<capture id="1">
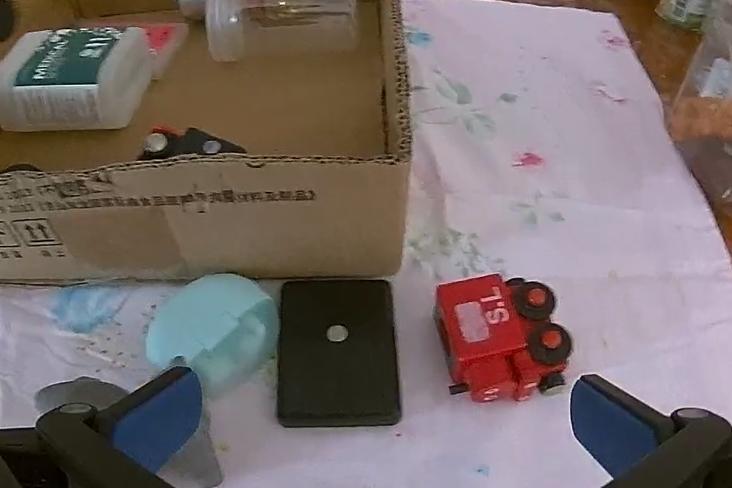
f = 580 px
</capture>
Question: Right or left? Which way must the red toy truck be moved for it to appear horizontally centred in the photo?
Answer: Left

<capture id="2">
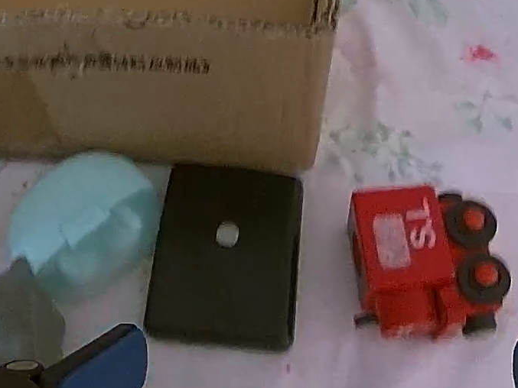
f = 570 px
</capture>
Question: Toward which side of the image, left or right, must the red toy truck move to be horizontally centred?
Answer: Left

